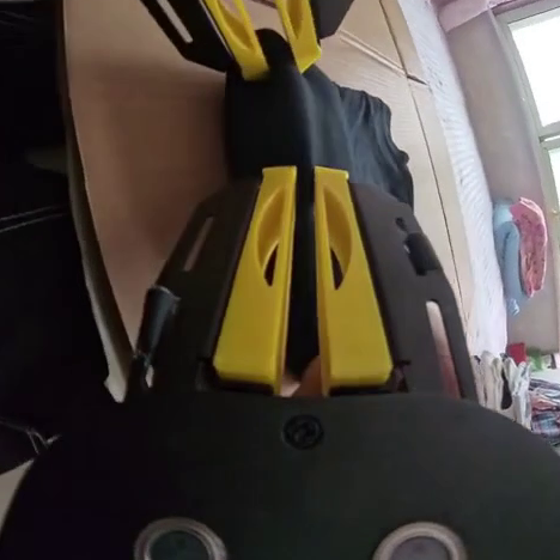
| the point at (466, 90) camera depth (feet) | 8 |
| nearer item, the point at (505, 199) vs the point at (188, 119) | point at (188, 119) |
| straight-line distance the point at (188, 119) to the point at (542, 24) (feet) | 13 |
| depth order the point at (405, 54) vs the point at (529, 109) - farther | point at (529, 109) |
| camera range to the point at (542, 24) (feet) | 6 |
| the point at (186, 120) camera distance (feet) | 1 |
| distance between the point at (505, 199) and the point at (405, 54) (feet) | 8 |
